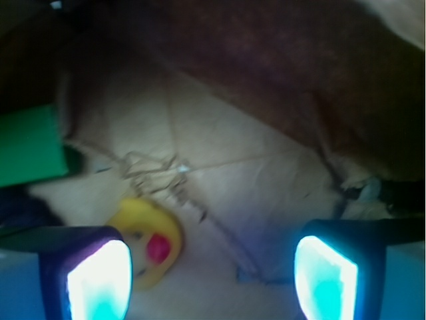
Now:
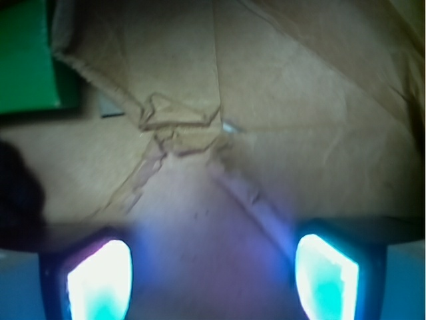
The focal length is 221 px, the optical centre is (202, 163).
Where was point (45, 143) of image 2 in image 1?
[59, 194]
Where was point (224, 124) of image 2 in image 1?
[179, 166]
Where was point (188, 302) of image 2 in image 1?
[167, 295]
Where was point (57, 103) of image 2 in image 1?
[64, 173]
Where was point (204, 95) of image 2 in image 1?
[163, 148]
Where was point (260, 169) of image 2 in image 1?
[207, 195]
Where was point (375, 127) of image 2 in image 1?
[290, 154]
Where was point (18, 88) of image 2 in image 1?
[38, 163]
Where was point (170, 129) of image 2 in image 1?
[143, 175]
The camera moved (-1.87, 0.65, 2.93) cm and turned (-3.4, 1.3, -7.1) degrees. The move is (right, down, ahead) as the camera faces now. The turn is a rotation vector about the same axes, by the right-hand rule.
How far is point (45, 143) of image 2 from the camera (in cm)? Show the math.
In image 1: (59, 194)
Lens distortion: too large to triangulate
Depth by eye ~ 6.7 cm
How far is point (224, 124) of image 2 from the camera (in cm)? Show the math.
In image 1: (179, 166)
Lens distortion: small
Corrected for the turn = (179, 166) rotated by (3.4, -1.3, 7.1) degrees = (175, 150)
Parallax in x = 175 - 224 = -49 px
Pixels from centre = 175 - 202 = -27 px
Depth = (focal length * move right - pixels from centre * move ahead) / parallax = (221 * (-1.87) - (-27) * 2.93) / (-49) = (-413.27 - (-79.11)) / (-49) = -334.16 / (-49) = 6.8 cm
